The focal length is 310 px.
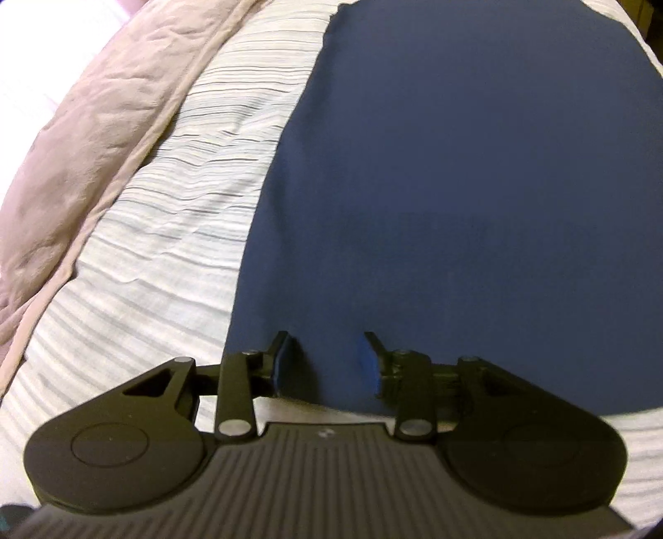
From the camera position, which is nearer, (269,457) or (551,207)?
(269,457)

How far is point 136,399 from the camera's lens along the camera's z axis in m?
0.06

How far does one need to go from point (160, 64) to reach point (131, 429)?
0.42 m

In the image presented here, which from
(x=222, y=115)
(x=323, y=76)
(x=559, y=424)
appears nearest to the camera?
(x=559, y=424)

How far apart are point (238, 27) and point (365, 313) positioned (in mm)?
455

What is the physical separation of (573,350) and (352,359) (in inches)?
4.68

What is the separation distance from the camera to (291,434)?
0.06 metres

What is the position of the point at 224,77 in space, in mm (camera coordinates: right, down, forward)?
(-126, -229, 302)

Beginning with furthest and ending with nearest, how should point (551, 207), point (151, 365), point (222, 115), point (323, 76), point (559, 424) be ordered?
point (222, 115) > point (323, 76) > point (151, 365) > point (551, 207) > point (559, 424)

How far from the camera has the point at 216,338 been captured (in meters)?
0.18

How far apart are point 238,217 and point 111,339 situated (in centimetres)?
13.8

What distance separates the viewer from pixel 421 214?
0.16 m

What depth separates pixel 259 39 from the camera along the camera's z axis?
0.31 metres

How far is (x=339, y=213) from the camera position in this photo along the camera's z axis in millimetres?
176

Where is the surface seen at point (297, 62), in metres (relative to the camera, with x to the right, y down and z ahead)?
(-0.034, -0.228, 0.283)

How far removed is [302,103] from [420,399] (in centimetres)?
23.5

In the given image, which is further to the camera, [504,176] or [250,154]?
[250,154]

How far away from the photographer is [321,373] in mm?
147

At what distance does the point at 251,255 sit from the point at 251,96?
0.686 ft

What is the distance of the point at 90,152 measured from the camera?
23.8cm

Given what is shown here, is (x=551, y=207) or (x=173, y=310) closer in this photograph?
(x=551, y=207)

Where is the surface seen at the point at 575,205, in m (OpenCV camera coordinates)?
(0.145, -0.036, 0.132)

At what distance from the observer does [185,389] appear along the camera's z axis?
2.96 inches
